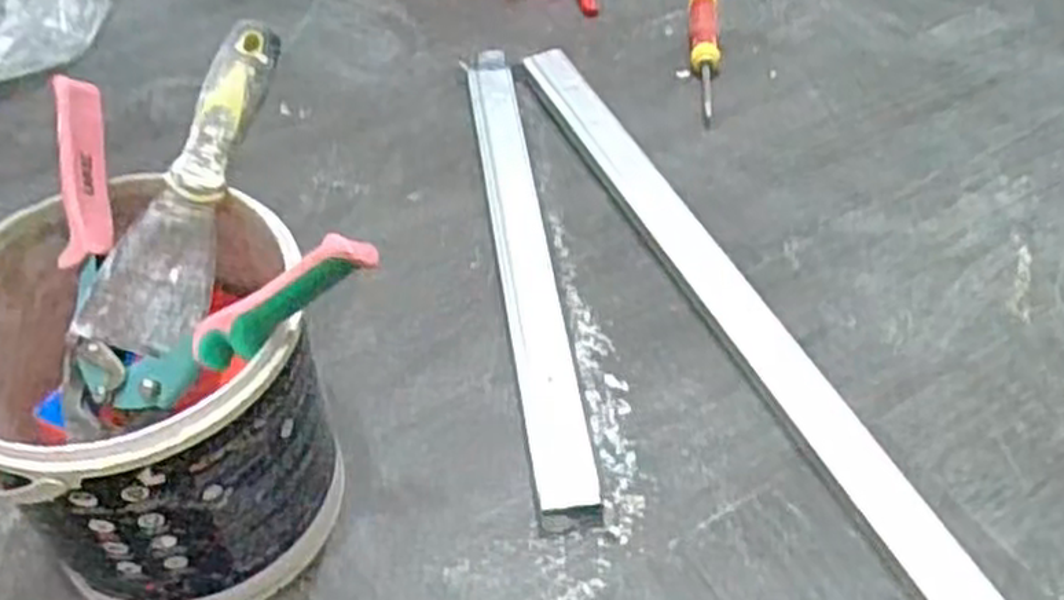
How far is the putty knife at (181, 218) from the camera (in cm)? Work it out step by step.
Edges: (276, 33), (108, 347)
Actual size parallel to the image plane ≈ 18.8 cm
Size in the image = √((276 - 108)² + (347 - 33)²) = 356 px
Focal length ≈ 990 px
Distance from the camera = focal length × actual size / size in the image = 990 × 18.8 / 356 = 52.3 cm
